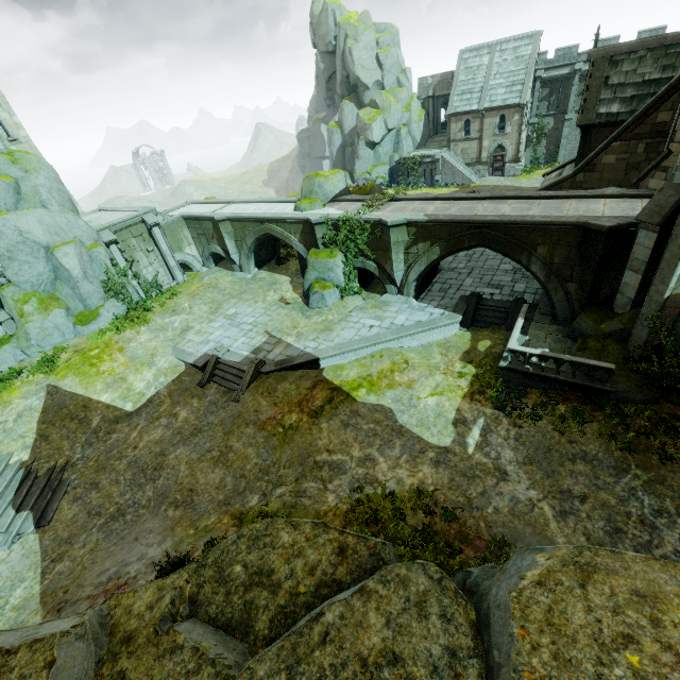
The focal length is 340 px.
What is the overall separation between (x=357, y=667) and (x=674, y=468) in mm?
13408

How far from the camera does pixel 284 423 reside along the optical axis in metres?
15.8

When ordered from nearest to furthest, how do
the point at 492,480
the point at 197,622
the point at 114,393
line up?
the point at 197,622 → the point at 492,480 → the point at 114,393

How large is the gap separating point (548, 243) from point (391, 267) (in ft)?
26.2

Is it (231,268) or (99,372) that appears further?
(231,268)

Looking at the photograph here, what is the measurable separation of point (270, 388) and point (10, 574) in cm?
1136

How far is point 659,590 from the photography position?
2861mm

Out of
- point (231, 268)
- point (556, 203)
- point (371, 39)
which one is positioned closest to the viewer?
point (556, 203)

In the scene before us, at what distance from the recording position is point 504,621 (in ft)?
10.4

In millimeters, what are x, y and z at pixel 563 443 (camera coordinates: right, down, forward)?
(8356, 3870, 12703)

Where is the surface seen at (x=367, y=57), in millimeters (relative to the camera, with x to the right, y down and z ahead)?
(3491, -36351, 43812)

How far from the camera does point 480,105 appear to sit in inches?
1548

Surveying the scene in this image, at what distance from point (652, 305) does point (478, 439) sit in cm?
777

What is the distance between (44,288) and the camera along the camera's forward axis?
21.2 metres

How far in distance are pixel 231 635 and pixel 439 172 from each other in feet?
160

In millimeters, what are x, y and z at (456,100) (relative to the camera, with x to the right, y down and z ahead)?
(14062, -28958, 41094)

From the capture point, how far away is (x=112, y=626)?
4.68 m

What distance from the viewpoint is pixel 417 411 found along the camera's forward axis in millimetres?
15352

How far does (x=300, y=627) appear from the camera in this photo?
387 cm

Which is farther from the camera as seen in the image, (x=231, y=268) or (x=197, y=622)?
(x=231, y=268)

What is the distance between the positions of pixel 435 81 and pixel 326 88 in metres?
17.3

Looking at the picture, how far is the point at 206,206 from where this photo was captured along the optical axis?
99.5ft

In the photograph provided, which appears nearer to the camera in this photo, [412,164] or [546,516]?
[546,516]
